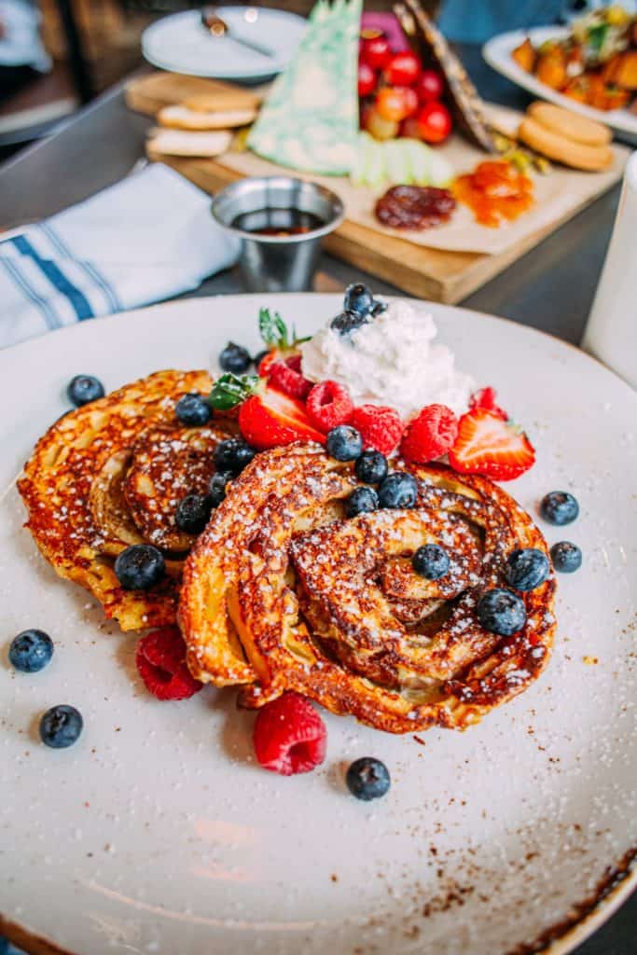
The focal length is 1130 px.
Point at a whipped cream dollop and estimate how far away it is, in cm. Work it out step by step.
Position in the image: (391, 362)
Edges: (303, 345), (473, 381)
Apparent size = sqrt((473 - 303)^2 + (381 - 345)^2) = 174 px
Real size: about 6.5 cm
Depth = focal length * real size / apparent size = 1130 * 6.5 / 174 = 42.2 cm
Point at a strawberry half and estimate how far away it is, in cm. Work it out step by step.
Position in the image: (491, 447)
Edges: (458, 435), (533, 462)
Apparent size = sqrt((533 - 458)^2 + (462 - 435)^2) = 80 px
Real size: about 2.9 cm
Depth = focal length * real size / apparent size = 1130 * 2.9 / 80 = 41.0 cm
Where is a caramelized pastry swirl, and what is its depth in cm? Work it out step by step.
Position in the image: (359, 594)
Edges: (187, 565), (554, 626)
Apparent size = sqrt((554 - 187)^2 + (626 - 565)^2) = 372 px
Real size: about 12.0 cm
Depth = focal length * real size / apparent size = 1130 * 12.0 / 372 = 36.5 cm
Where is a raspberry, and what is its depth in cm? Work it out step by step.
Position in the image: (289, 735)
Edges: (284, 693), (293, 773)
Apparent size = sqrt((293 - 284)^2 + (773 - 693)^2) = 81 px
Real size: about 2.5 cm
Depth = focal length * real size / apparent size = 1130 * 2.5 / 81 = 34.9 cm
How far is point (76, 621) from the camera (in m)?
0.38
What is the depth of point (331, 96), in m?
0.61
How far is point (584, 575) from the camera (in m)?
0.40
